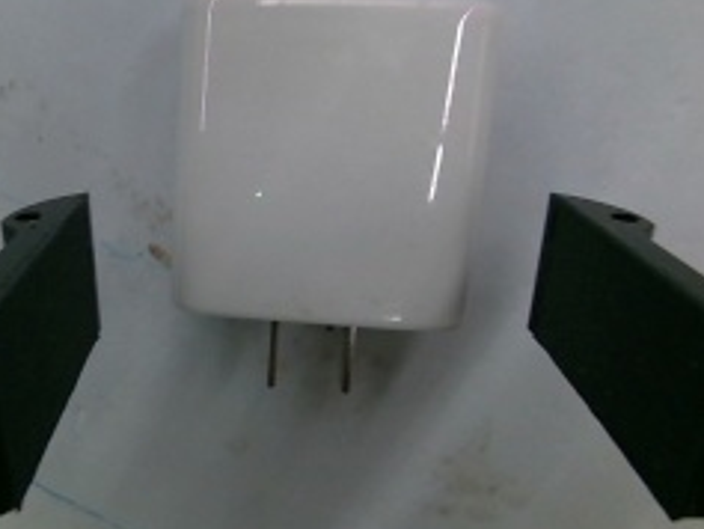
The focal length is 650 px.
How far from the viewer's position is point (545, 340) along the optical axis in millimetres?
104

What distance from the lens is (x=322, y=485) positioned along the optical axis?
0.135 m

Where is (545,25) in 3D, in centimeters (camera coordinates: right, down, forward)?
(3.4, -4.3, 11.9)

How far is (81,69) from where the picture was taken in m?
0.112

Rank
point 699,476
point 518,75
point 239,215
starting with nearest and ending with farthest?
1. point 699,476
2. point 239,215
3. point 518,75

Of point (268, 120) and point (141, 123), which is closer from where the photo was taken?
point (268, 120)

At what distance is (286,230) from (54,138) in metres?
0.052

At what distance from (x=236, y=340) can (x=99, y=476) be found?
41mm

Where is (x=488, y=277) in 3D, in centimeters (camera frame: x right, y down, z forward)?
(2.5, 0.2, 12.8)

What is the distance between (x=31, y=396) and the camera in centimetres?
7.5

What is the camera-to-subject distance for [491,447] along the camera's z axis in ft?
0.447

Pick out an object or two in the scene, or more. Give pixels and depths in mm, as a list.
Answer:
- white plug-in charger (328, 153): 97 mm

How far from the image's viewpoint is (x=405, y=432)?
5.27 inches

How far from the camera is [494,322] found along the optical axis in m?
0.130

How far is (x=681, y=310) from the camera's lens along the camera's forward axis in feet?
0.252

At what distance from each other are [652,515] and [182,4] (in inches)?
5.38

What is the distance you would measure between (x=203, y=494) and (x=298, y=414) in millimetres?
26

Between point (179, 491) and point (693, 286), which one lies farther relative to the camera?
point (179, 491)
